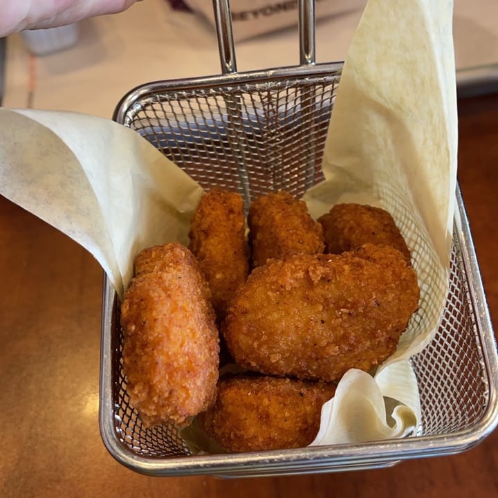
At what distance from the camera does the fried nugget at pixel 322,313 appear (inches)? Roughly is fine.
I'd estimate 10 inches.

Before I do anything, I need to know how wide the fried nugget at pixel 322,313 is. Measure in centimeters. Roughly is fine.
4 centimeters wide.

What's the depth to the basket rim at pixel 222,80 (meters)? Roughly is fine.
The depth is 0.29 meters.

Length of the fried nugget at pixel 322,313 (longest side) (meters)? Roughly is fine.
I make the fried nugget at pixel 322,313 about 0.06 meters.

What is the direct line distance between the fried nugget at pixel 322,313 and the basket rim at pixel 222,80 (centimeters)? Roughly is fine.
My estimate is 9 centimeters.

